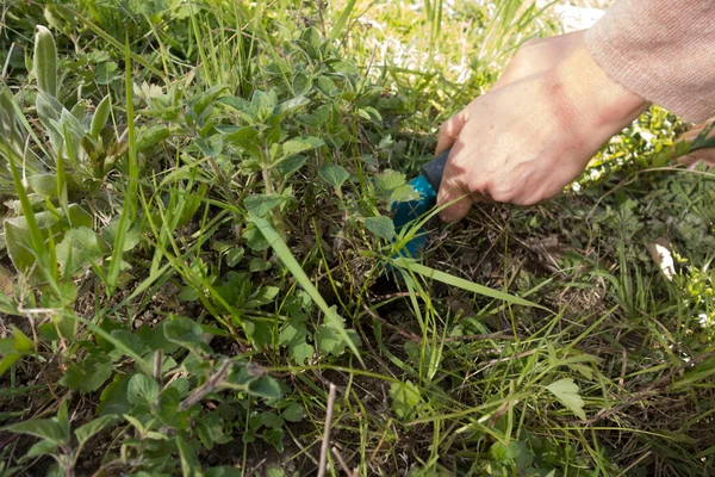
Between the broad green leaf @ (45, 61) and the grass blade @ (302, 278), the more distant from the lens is the broad green leaf.
